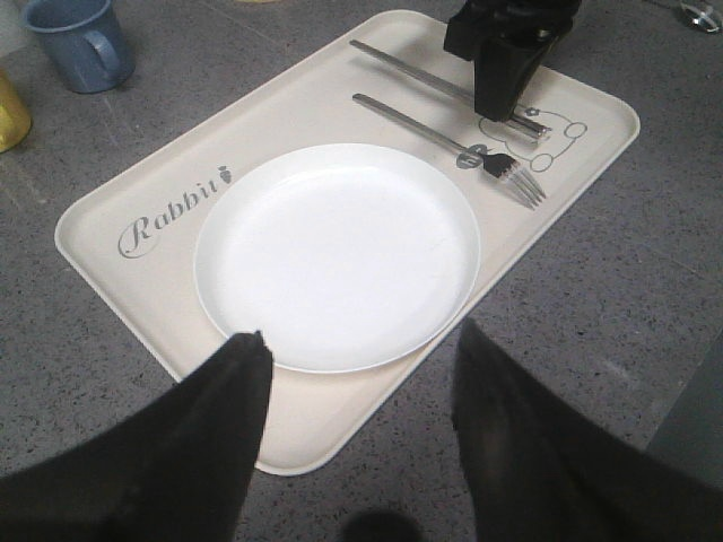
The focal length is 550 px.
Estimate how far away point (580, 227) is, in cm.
38.0
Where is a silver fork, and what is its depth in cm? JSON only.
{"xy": [501, 164], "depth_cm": 39.8}
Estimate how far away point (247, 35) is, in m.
0.548
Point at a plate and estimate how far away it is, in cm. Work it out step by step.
Location: (340, 251)
Edge pixels: (194, 258), (479, 258)
Apparent size = 479 - 194 = 285 px
Actual size ≈ 18.2 cm
Distance from the camera = focal length · actual size / apparent size = 550 · 18.2 / 285 = 35.1 cm
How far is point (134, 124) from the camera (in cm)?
47.4
